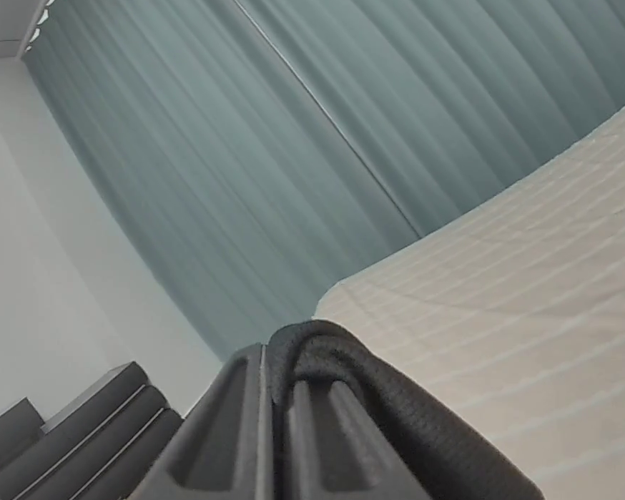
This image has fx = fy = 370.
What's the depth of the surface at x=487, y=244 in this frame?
0.95 m
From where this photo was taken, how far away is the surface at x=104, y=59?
1.84 m
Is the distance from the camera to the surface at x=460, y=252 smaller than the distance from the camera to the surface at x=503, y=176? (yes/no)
yes
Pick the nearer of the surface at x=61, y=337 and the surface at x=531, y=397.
the surface at x=531, y=397
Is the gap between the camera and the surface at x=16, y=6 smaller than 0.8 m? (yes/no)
no
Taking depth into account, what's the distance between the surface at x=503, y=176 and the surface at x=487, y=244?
0.66 m
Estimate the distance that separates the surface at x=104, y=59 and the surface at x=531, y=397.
2.48 m
